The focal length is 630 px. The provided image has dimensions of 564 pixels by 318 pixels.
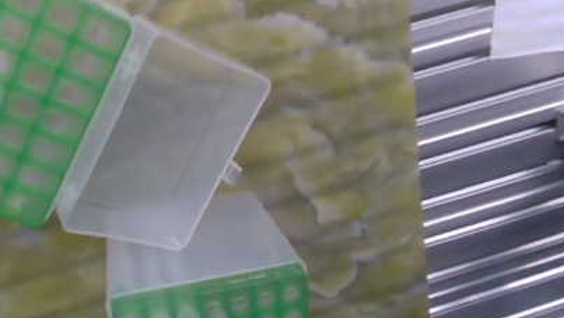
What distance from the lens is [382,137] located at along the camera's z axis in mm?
533

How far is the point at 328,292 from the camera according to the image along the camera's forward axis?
1.889ft

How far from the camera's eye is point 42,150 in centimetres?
32.1

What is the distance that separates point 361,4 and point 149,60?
16.4 centimetres

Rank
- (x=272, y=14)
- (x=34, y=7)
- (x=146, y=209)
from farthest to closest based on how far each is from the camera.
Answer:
(x=272, y=14) > (x=146, y=209) > (x=34, y=7)

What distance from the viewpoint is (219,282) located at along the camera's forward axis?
38.8 cm

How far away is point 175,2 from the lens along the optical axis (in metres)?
0.445

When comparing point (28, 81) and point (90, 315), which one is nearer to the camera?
point (28, 81)

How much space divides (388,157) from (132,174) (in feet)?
0.704

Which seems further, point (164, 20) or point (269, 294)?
point (164, 20)

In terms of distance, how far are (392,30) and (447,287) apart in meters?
0.262

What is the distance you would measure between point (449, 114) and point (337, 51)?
4.72 inches

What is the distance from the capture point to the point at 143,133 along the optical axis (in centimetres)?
46.9

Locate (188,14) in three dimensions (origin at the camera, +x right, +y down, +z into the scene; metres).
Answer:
(-0.067, -0.102, 0.451)

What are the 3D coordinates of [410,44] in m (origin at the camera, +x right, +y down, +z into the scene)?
(0.100, -0.090, 0.510)

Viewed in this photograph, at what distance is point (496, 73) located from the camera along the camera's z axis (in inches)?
21.43

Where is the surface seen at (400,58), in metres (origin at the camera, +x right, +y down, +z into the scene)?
(0.093, -0.079, 0.511)

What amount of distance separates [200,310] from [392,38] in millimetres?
259

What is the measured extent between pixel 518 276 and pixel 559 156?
0.416 ft

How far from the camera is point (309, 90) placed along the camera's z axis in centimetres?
49.9

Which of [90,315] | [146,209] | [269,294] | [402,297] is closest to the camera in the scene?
[269,294]

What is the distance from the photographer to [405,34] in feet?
1.655

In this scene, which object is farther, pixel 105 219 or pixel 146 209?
pixel 146 209
